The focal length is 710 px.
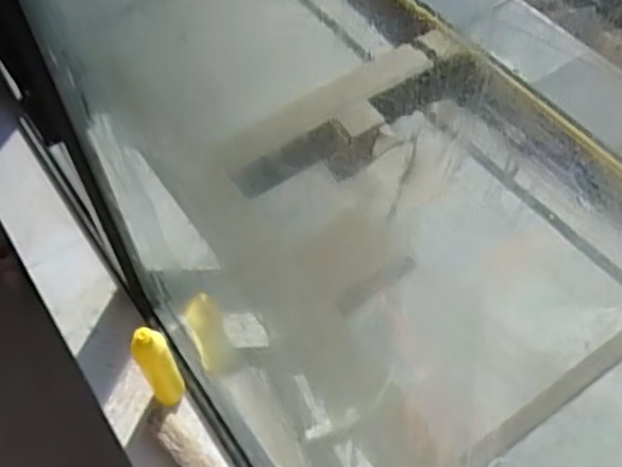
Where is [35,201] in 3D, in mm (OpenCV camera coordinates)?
(-617, -71, 1565)

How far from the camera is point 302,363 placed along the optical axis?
147.4 centimetres

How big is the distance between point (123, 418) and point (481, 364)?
692 mm

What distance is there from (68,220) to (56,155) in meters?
0.17

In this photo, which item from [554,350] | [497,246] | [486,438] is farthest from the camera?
[486,438]

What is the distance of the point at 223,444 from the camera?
4.284 ft

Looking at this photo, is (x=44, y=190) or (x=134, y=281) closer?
(x=134, y=281)

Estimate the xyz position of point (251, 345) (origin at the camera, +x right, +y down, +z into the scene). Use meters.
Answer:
(-0.123, 0.230, 1.461)

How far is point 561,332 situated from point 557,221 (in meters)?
0.27

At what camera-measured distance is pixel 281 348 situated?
1.45 meters

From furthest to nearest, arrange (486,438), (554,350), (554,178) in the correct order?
(486,438)
(554,350)
(554,178)

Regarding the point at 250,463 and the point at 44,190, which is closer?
the point at 250,463

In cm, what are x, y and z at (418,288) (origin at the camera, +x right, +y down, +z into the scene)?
(19.5, 10.1, 130.8)

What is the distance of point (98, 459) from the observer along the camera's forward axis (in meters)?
2.58

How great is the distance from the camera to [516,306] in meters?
1.29

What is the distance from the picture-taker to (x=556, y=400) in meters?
1.40

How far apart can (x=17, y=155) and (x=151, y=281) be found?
1.731 feet

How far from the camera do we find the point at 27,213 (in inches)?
61.33

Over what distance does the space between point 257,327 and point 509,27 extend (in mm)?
852

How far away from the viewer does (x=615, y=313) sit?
1281 mm

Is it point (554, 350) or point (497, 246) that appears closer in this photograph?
point (497, 246)

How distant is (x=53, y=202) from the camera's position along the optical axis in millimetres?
1557

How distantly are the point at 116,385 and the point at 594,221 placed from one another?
3.002 ft
